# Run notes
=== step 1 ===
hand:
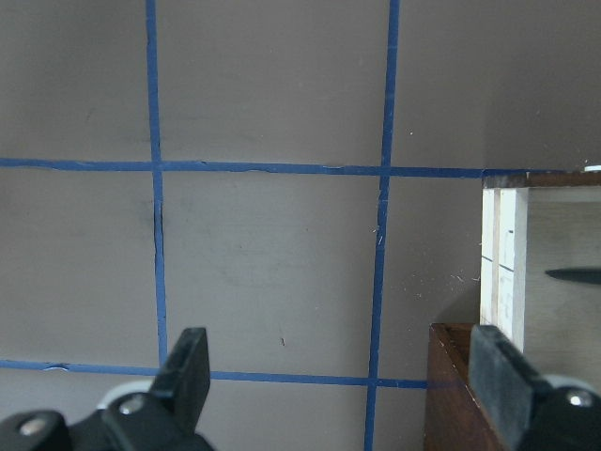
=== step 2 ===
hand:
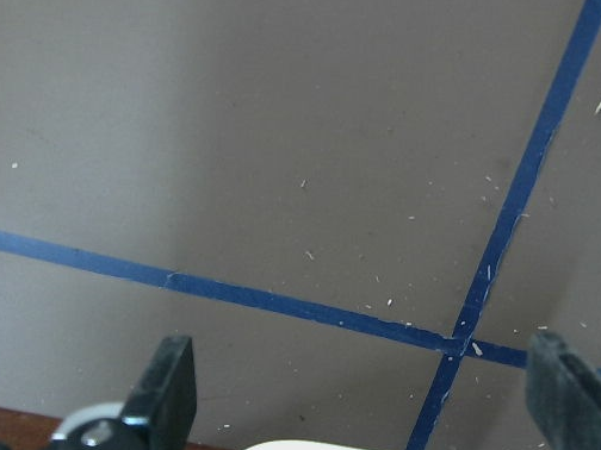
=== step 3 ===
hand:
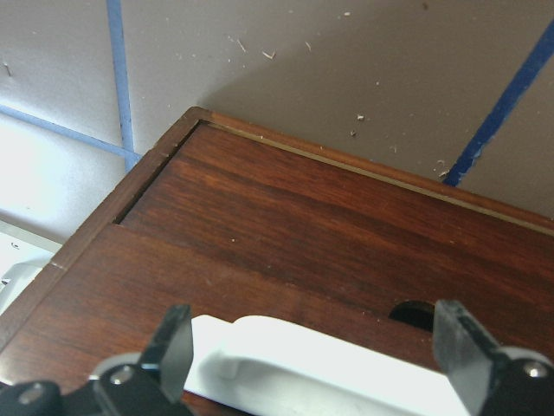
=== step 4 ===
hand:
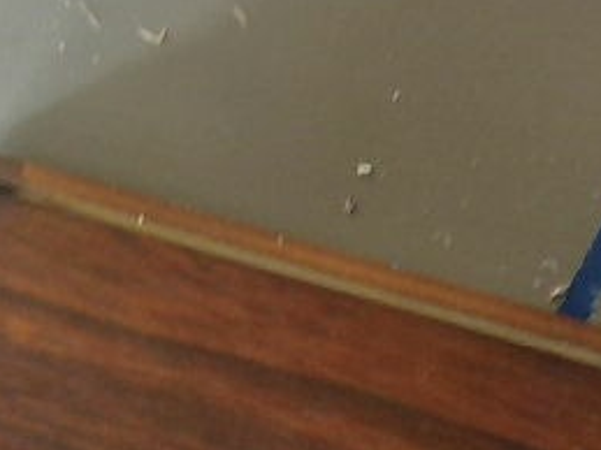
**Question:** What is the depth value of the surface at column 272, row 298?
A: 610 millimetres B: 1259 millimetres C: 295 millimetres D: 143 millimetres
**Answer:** C: 295 millimetres

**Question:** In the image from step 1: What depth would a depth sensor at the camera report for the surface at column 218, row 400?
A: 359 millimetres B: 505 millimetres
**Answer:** B: 505 millimetres

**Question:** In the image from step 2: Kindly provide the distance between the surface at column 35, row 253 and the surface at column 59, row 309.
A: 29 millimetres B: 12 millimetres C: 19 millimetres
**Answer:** A: 29 millimetres

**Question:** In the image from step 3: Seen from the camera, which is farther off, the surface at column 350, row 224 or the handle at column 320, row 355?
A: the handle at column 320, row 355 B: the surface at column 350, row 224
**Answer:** B: the surface at column 350, row 224

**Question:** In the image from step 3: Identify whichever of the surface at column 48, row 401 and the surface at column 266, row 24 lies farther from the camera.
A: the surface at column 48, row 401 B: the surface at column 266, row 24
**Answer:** B: the surface at column 266, row 24

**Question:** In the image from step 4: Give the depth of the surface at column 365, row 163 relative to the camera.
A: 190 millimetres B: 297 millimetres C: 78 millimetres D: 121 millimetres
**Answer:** B: 297 millimetres

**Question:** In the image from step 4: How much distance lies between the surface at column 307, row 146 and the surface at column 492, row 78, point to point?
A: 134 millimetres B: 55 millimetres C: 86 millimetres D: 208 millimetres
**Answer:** B: 55 millimetres

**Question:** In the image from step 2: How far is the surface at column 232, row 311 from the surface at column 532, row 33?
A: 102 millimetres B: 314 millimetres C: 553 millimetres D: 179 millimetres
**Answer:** D: 179 millimetres

